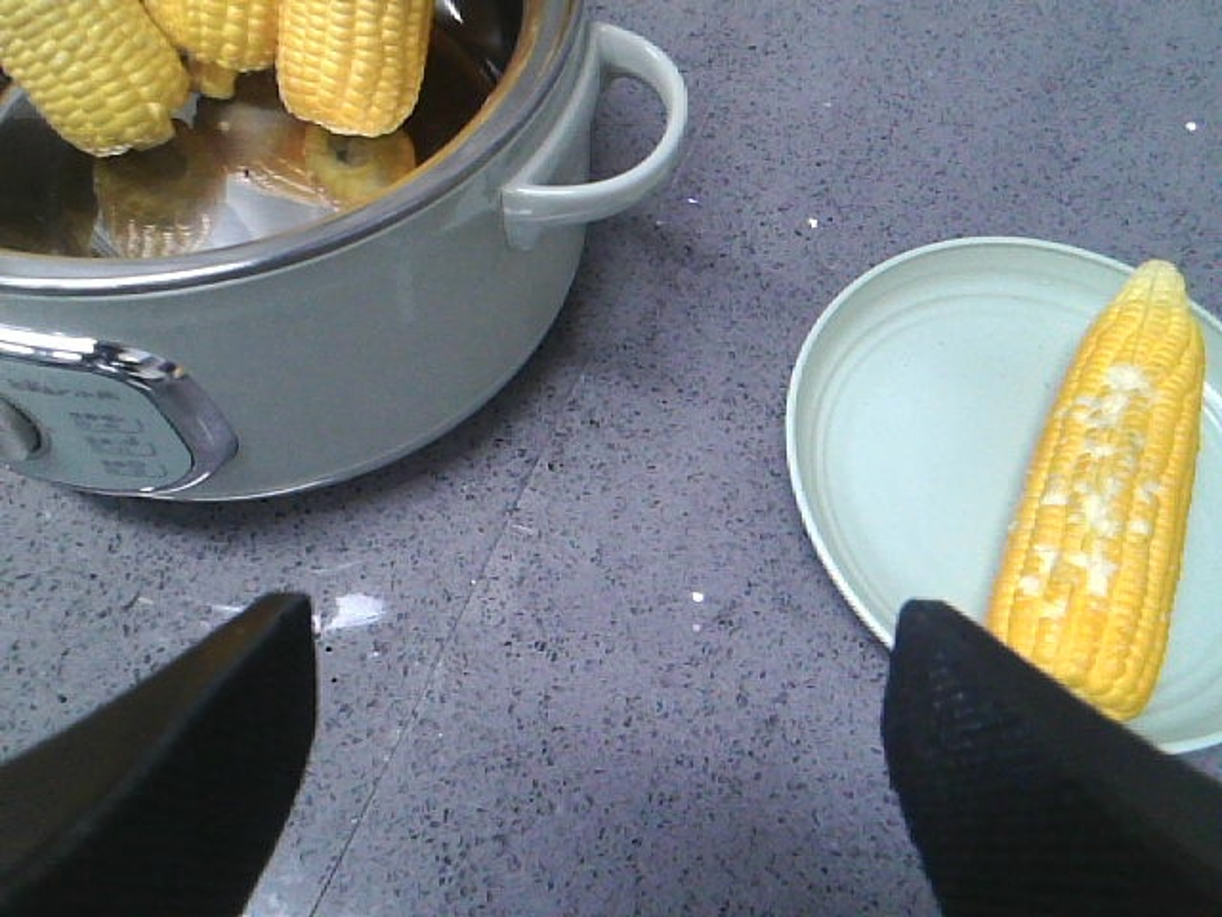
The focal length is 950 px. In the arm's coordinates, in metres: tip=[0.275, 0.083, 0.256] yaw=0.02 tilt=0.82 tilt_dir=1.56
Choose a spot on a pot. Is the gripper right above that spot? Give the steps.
Pot: at (264, 342)
Going straight down, the gripper lands at: (574, 802)
Offset right in the image ≈ -0.084 m
Offset up in the image ≈ 0.099 m
Image right, in the arm's axes = (cos(yaw), sin(yaw)) = (cos(0.02), sin(0.02)) = (1.000, 0.020)
Image up, in the arm's axes = (-sin(yaw), cos(yaw)) = (-0.020, 1.000)
Move = offset right × image right + offset up × image up = -0.084 × (1.000, 0.020) + 0.099 × (-0.020, 1.000) = (-0.086, 0.097) m
New position = tip + move = (0.275, 0.083) + (-0.086, 0.097) = (0.189, 0.180) m
Length of the move = √((-0.086)² + 0.097²) = 0.130 m
Lined up (within 0.02 m)? 0.130 ≥ 0.02, so no
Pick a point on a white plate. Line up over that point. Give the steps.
White plate: at (927, 373)
Going straight down, the gripper lands at: (574, 802)
Offset right in the image ≈ 0.134 m
Offset up in the image ≈ 0.159 m
Image right, in the arm's axes = (cos(yaw), sin(yaw)) = (cos(0.02), sin(0.02)) = (1.000, 0.020)
Image up, in the arm's axes = (-sin(yaw), cos(yaw)) = (-0.020, 1.000)
Move = offset right × image right + offset up × image up = 0.134 × (1.000, 0.020) + 0.159 × (-0.020, 1.000) = (0.131, 0.162) m
New position = tip + move = (0.275, 0.083) + (0.131, 0.162) = (0.406, 0.245) m
Length of the move = √(0.131² + 0.162²) = 0.208 m
Lined up before the move (within 0.02 m)? 0.208 ≥ 0.02, so no
